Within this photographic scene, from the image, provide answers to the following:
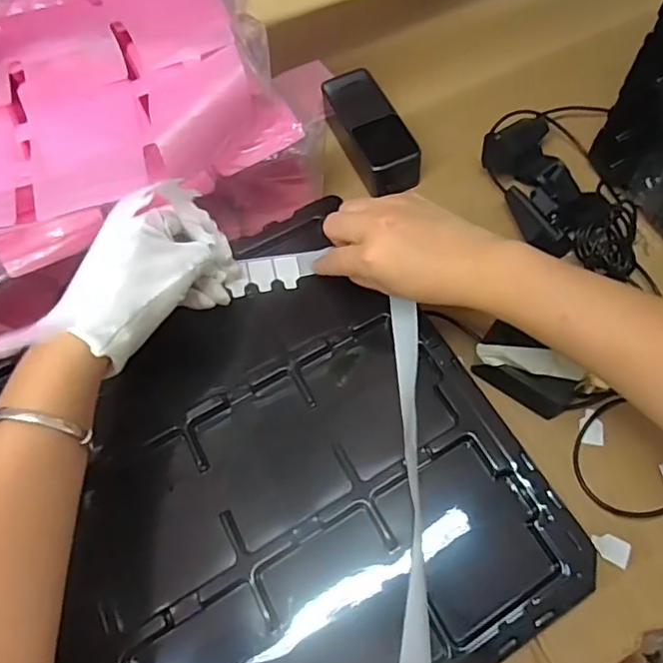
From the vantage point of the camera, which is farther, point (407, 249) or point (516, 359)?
point (516, 359)

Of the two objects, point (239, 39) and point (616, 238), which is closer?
point (239, 39)

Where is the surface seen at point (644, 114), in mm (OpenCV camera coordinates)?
(263, -182, 441)

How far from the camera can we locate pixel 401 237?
365 mm

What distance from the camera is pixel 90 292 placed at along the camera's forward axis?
29.6 centimetres

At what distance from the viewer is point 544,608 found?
0.33 m

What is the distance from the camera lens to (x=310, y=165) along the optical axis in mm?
506

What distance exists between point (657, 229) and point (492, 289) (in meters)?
0.25

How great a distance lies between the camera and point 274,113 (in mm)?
433

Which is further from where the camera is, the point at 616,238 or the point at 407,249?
the point at 616,238

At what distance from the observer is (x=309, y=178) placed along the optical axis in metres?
0.51

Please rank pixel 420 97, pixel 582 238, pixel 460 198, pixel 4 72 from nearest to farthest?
1. pixel 4 72
2. pixel 582 238
3. pixel 460 198
4. pixel 420 97

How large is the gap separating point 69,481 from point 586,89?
531 millimetres

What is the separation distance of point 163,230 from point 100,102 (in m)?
0.11

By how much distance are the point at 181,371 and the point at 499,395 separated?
258 mm

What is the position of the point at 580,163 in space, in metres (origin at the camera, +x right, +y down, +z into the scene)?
(0.249, -0.168, 0.533)

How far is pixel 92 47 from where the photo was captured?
410 mm

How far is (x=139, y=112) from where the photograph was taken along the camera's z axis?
0.40 metres

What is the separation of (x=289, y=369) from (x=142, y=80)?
23.4 cm

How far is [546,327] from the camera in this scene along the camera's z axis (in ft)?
1.15

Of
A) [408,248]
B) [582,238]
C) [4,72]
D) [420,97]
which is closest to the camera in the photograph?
[408,248]

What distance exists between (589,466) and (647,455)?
0.143 feet

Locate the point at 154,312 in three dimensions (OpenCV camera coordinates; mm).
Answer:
(-109, -13, 360)
